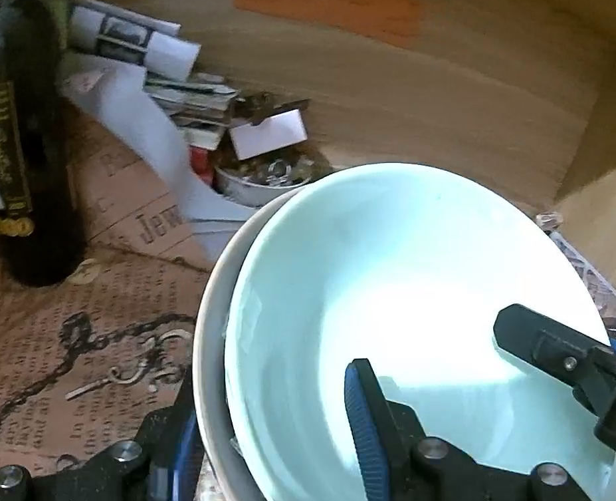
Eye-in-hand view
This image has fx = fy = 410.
**Give the 3D distance separating the spot at pixel (248, 423) and the spot at pixel (143, 79). Answer in a sentence.**
The actual distance between the spot at pixel (248, 423) and the spot at pixel (143, 79) is close to 293 mm.

**Give the 3D distance separating the spot at pixel (88, 31) and the spot at pixel (199, 21). Answer in a sentence.**
The actual distance between the spot at pixel (88, 31) and the spot at pixel (199, 21) is close to 152 mm.

**Give the 3D distance separating the spot at pixel (578, 283) and the spot at pixel (224, 376). Answer in a sentence.**
The actual distance between the spot at pixel (578, 283) and the spot at pixel (224, 376) is close to 143 mm.

**Work out how far the spot at pixel (224, 376) is from the camera's viewpoint. Answer in a sentence.**
The z-distance from the camera to the spot at pixel (224, 376) is 96 mm.

**I want the one farther from the camera, the spot at pixel (546, 262) or the spot at pixel (199, 21). Answer in a sentence.**
Depth comparison of the spot at pixel (546, 262) and the spot at pixel (199, 21): the farther is the spot at pixel (199, 21).

**Does the spot at pixel (143, 79) lie farther from the camera than the spot at pixel (578, 283)? Write 1 for yes and 0 for no.**
1

**Estimate the camera's range to the spot at pixel (248, 423). Answer in a sentence.**
The spot at pixel (248, 423) sits 85 mm from the camera.

**From where this photo was taken, how far away is the spot at pixel (88, 31)? Answer in a sentence.**
The picture puts the spot at pixel (88, 31) at a depth of 257 mm.

